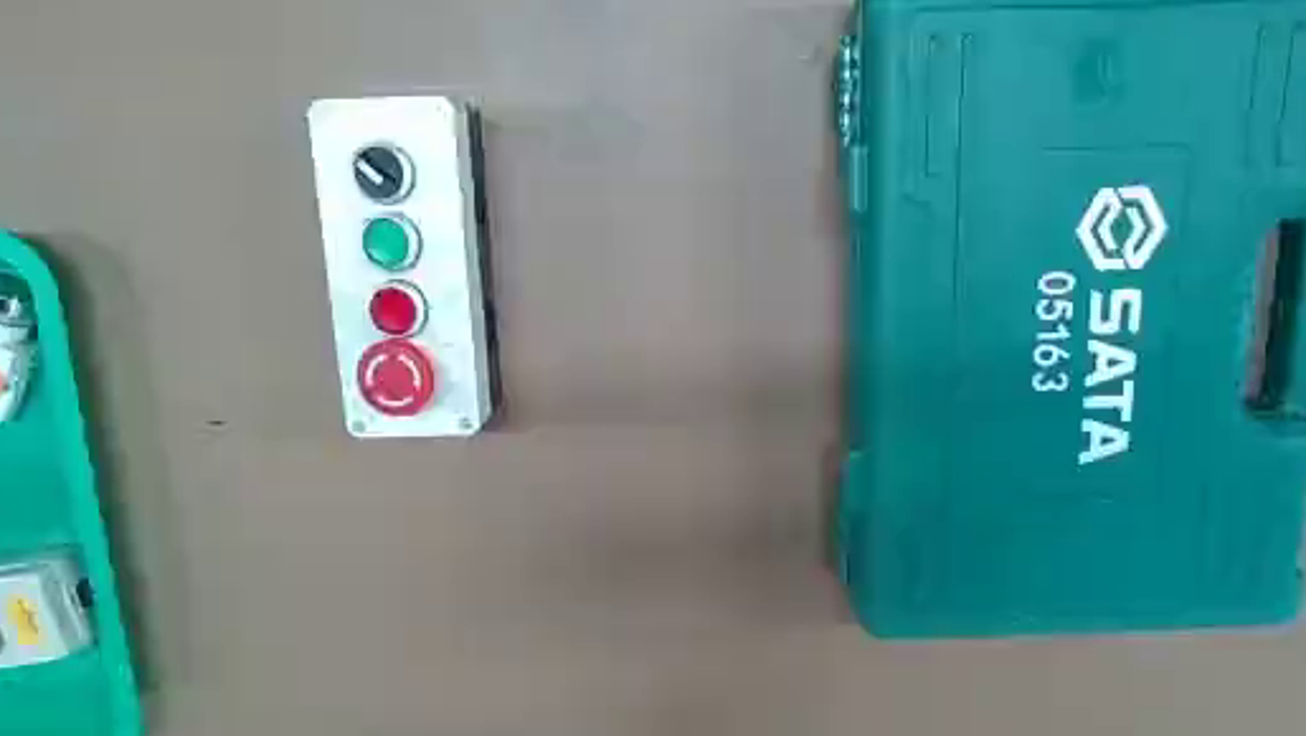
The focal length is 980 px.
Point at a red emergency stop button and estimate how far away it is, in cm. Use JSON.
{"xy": [396, 371], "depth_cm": 49.7}
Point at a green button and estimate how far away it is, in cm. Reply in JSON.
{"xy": [391, 239], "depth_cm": 48.0}
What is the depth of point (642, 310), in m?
0.566
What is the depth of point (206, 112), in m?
0.534
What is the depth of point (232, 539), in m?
0.608
